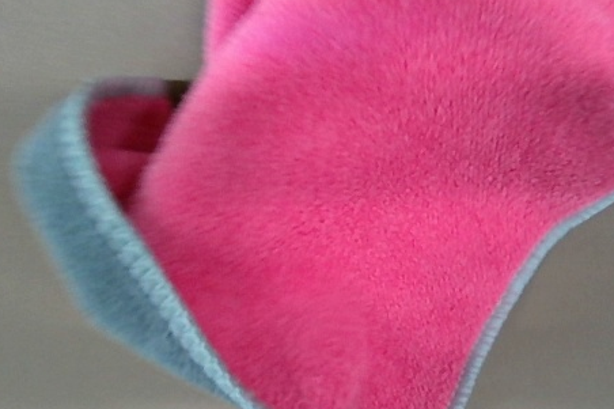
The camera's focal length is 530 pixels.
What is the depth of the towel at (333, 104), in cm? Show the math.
Real span ≈ 13.3 cm
Edge pixels: (208, 2), (535, 270)
Apparent span = sqrt((535 - 208)^2 + (270 - 2)^2) = 423 px
Distance from the camera = focal length * real span / apparent span = 530 * 13.3 / 423 = 16.7 cm
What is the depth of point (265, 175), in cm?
16.1
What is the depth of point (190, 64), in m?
0.162
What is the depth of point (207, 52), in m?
0.160
